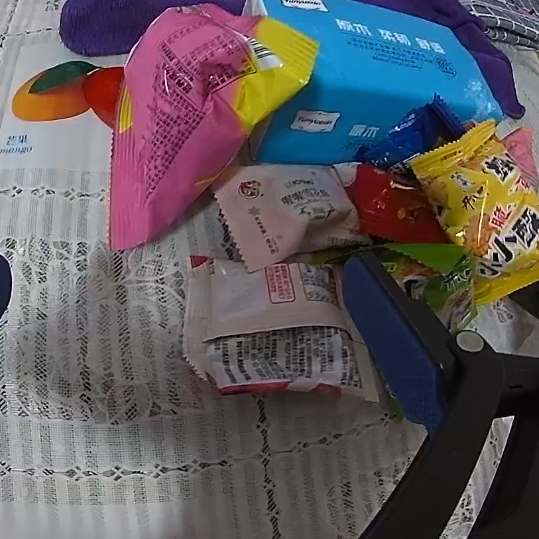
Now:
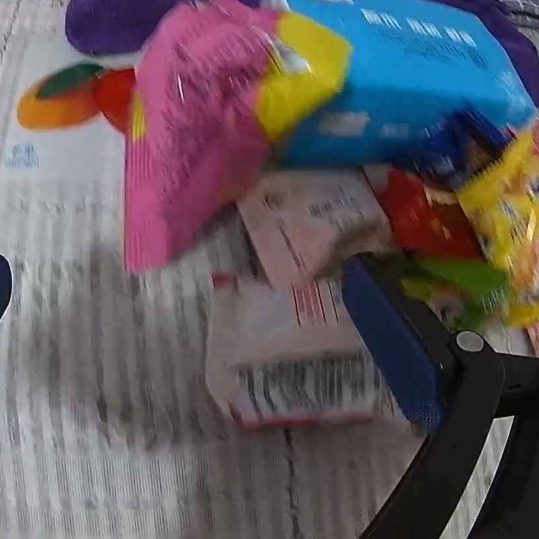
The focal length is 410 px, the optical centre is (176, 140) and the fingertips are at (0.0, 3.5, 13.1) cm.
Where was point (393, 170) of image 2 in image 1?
[361, 165]
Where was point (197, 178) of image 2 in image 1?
[178, 165]
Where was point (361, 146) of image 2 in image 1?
[332, 142]
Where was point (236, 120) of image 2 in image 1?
[215, 112]
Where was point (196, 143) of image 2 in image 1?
[178, 133]
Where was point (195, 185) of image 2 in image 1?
[177, 172]
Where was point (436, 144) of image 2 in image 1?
[403, 141]
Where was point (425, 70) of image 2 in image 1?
[393, 74]
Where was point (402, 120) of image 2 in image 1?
[372, 121]
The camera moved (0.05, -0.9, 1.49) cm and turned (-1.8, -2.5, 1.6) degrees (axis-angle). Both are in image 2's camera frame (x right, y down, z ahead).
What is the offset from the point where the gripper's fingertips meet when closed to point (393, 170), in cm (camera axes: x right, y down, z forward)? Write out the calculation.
Same point in image 1: (361, 165)
Lens distortion: large, but it mostly cancels out here
Without the rotation = (361, 165) rotated by (1.8, 2.5, -1.6) degrees = (383, 147)
Disparity in y = 147 - 170 = -23 px
Pixels from centre = 147 - 140 = 7 px
Depth = (focal length * move down - pixels from centre * move ahead) / disparity = (410 * (-0.9) - 7 * 1.49) / (-23) = (-369 - 10.43) / (-23) = -379.43 / (-23) = 16.5 cm
Right of the camera ~ 9.7 cm
Down from the camera ~ 1.4 cm
Offset = (right, down, depth) - fingertips = (9.7, 1.4, 16.5) - (0.0, 3.5, 13.1) = (9.7, -2.1, 3.4) cm
Would closing now pinch that exact spot? no
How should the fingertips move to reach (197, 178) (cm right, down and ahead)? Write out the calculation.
Same point in image 1: (178, 165)
Lens distortion: small
Without the rotation = (178, 165) rotated by (1.8, 2.5, -1.6) degrees = (196, 152)
Disparity in y = 152 - 178 = -26 px
Pixels from centre = 152 - 140 = 12 px
Depth = (focal length * move down - pixels from centre * move ahead) / disparity = (410 * (-0.9) - 12 * 1.49) / (-26) = (-369 - 17.88) / (-26) = -386.88 / (-26) = 14.9 cm
Right of the camera = (x - centre x) * depth / focal length = (197 - 176) * 14.9 / 410 = 0.8 cm
Down from the camera = (y - centre y) * depth / focal length = (178 - 140) * 14.9 / 410 = 1.4 cm
Offset = (right, down, depth) - fingertips = (0.8, 1.4, 14.9) - (0.0, 3.5, 13.1) = (0.8, -2.1, 1.8) cm
Would closing now pinch that exact spot? no
